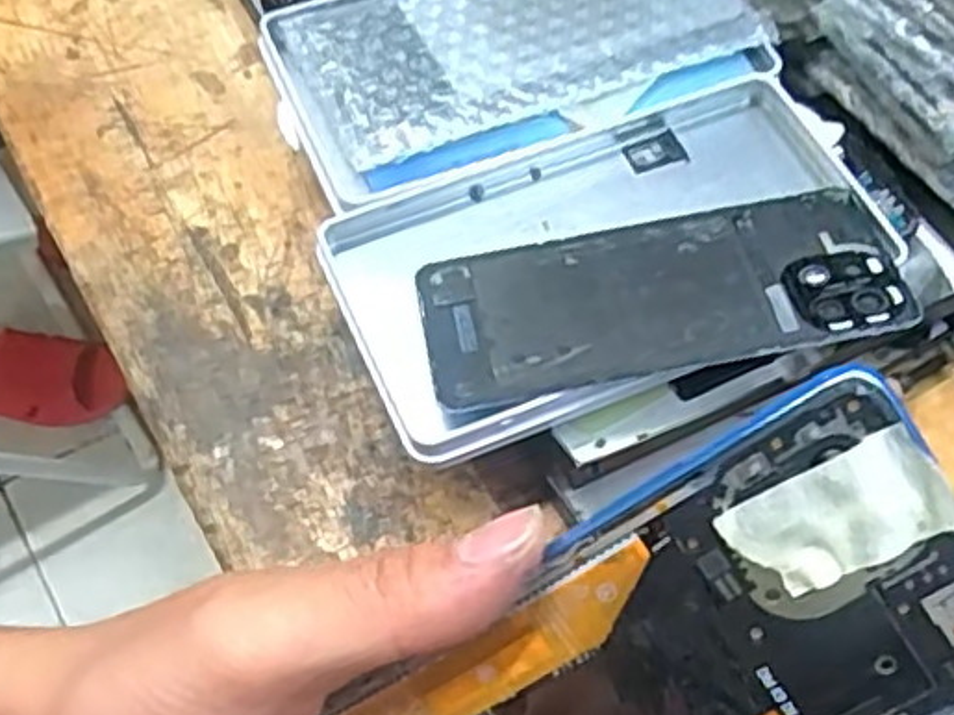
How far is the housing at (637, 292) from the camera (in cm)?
34.8
